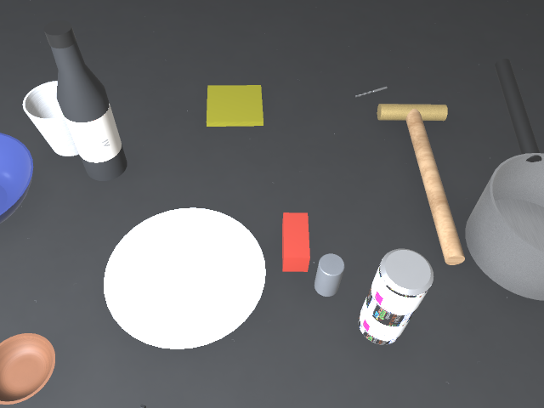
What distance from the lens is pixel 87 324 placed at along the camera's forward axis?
1.870 ft

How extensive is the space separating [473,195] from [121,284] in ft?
1.674

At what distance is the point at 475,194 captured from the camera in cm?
71.4

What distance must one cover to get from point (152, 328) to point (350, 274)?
255 mm

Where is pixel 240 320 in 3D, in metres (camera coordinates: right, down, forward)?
(-0.037, 0.135, 0.554)

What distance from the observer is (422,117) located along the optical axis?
0.793 metres

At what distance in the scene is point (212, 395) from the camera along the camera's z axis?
0.525 m

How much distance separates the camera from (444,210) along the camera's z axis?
0.661 m

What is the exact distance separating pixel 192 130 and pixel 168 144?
0.157 ft

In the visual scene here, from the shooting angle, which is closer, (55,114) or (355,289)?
(355,289)

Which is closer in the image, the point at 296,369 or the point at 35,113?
the point at 296,369

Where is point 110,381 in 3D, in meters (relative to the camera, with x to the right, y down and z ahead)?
(-0.179, 0.196, 0.531)

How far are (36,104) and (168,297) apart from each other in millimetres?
359

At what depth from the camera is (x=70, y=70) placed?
1.864 feet

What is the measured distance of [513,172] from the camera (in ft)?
2.154

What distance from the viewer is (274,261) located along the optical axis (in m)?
0.631

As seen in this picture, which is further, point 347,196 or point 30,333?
point 347,196
